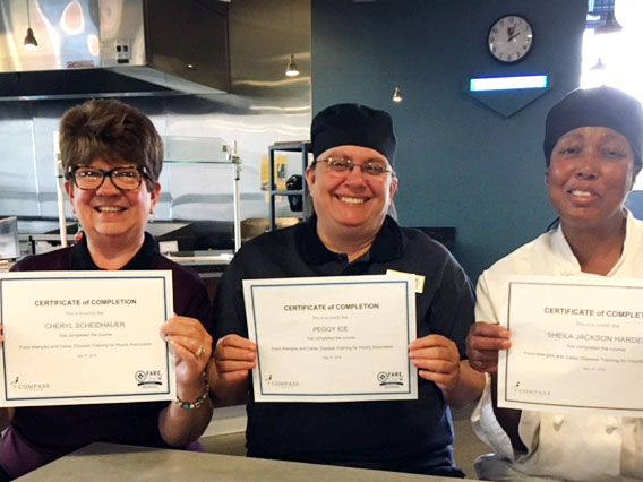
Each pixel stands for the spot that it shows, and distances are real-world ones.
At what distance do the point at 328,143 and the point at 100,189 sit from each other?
25.1 inches

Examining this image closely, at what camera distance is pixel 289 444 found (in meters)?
1.45

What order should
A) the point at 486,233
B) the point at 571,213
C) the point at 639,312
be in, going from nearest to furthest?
1. the point at 639,312
2. the point at 571,213
3. the point at 486,233

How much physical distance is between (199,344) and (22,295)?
40cm

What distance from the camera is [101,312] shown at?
1167 mm

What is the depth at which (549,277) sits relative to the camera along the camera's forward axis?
1125mm

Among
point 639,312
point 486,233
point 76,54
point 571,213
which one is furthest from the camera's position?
point 486,233

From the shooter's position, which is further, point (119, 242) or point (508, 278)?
point (119, 242)

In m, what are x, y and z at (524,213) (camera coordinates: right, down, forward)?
(1.93, -0.26, 4.88)

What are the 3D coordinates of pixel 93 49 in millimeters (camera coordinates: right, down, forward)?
(-1746, -1470, 4026)

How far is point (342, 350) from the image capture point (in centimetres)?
125

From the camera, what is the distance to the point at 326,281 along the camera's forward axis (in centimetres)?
122

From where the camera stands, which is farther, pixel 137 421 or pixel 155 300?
pixel 137 421

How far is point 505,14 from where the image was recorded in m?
4.71

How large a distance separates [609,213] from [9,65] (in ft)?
15.4

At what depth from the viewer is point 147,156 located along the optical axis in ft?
4.59

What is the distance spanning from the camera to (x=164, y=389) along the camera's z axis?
119cm

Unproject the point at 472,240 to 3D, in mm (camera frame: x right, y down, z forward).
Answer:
(1478, -6, 5037)

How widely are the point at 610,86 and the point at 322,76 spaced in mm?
4134

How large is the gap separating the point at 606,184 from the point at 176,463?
1.21 m

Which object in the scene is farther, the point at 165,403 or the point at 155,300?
the point at 165,403

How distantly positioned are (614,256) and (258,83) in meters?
4.43

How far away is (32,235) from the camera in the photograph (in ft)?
16.9
